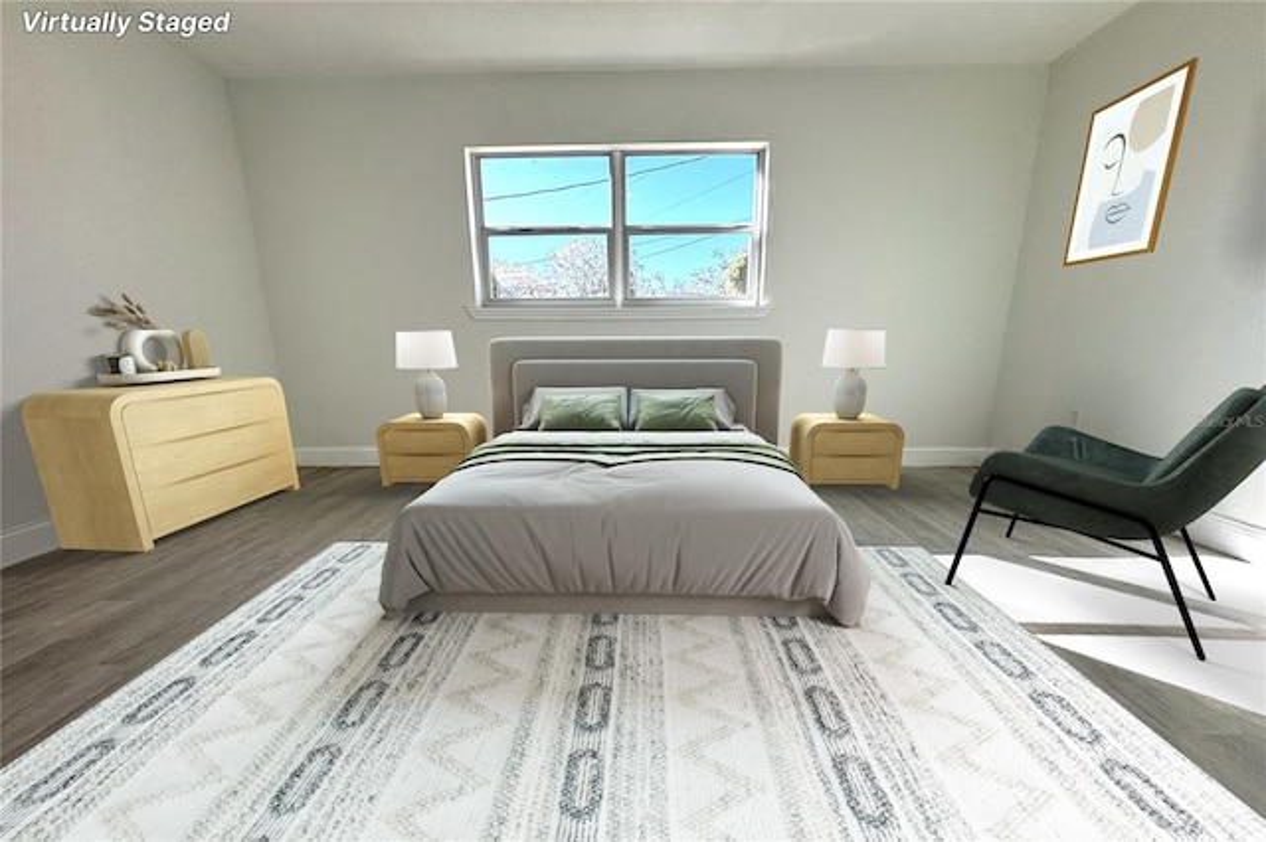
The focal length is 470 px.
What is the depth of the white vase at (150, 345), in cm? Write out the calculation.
Endpoints: (116, 350), (180, 350)
Actual span ≈ 38.6 cm
Span in the image = 180 - 116 = 64 px
Distance from the camera = focal length * actual span / span in the image = 470 * 38.6 / 64 = 283.5 cm
